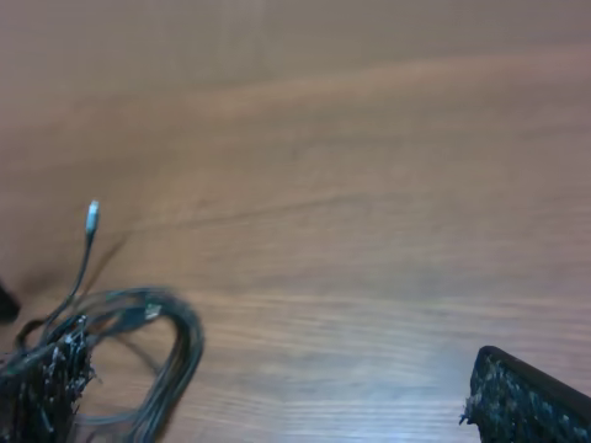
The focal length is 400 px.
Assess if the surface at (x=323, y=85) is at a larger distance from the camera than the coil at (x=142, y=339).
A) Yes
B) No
A)
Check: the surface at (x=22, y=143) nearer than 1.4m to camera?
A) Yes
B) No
A)
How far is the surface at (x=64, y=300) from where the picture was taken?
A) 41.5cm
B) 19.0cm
A)
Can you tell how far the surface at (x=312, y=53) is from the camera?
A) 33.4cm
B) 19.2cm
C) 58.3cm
C)
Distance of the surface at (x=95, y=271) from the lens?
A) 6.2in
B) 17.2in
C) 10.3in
B)
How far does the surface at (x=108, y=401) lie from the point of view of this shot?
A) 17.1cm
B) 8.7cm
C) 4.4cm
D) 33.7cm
D)
